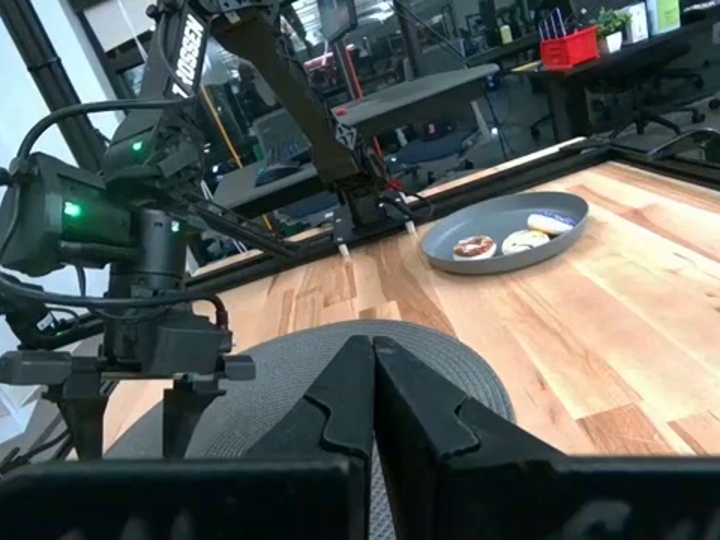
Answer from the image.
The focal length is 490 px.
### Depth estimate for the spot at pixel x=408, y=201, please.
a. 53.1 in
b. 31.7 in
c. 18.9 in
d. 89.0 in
b

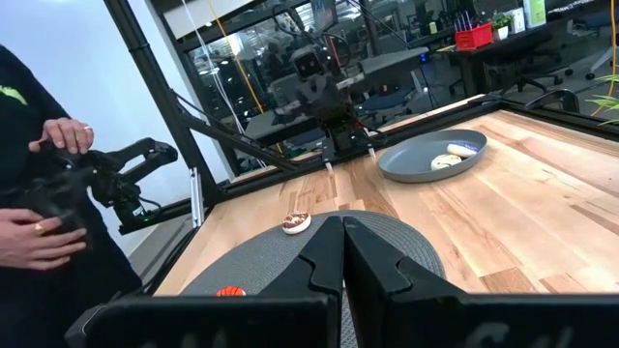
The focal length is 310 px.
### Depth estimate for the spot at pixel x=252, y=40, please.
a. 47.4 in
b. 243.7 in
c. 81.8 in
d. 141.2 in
d

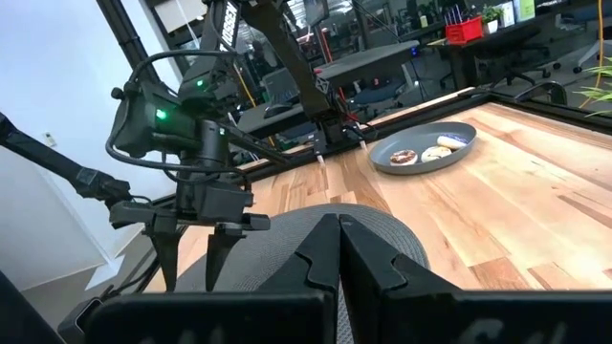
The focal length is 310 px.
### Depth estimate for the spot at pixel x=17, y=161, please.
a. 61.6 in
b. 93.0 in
b

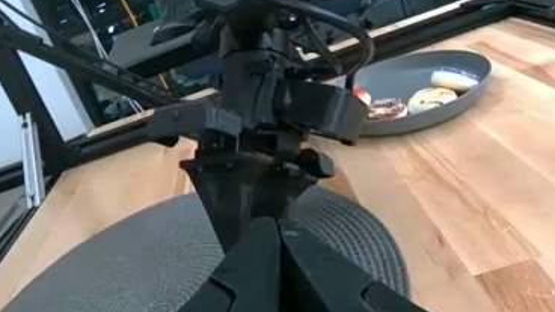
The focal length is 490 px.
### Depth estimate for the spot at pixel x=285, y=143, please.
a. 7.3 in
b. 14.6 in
b

